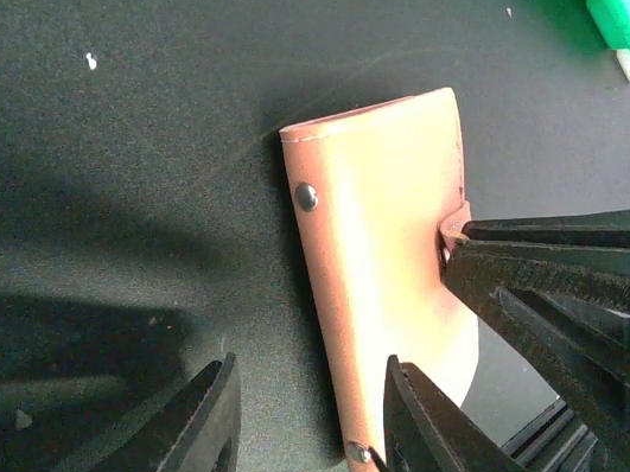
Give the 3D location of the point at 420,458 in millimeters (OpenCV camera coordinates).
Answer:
(15, 32, 67)

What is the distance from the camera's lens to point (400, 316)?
0.128 m

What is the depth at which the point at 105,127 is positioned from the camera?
0.083m

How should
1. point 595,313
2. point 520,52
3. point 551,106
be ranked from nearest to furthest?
point 595,313 → point 520,52 → point 551,106

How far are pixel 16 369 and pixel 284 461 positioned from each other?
0.249 ft

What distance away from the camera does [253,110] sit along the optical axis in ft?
0.354

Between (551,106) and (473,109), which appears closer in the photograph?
(473,109)

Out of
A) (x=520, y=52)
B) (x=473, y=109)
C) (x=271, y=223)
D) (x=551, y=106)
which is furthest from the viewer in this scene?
(x=551, y=106)

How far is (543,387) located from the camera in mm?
318

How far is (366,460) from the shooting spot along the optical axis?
0.422 feet

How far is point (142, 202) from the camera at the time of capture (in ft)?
0.293

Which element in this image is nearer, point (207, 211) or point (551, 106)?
point (207, 211)

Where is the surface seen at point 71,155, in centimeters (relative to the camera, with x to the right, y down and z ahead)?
(-4.2, -1.4, 7.9)

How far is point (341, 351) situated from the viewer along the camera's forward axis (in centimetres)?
12.0

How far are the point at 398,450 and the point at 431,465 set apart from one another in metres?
0.022

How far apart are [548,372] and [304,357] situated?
0.068 m

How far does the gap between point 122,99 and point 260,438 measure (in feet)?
0.283

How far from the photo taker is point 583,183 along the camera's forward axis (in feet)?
1.178

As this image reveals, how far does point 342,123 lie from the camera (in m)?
0.105

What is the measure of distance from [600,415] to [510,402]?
156mm

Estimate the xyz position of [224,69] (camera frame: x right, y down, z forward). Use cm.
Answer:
(-2.0, -3.7, 10.1)

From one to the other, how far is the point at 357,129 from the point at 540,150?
0.206 metres

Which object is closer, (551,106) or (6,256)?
(6,256)
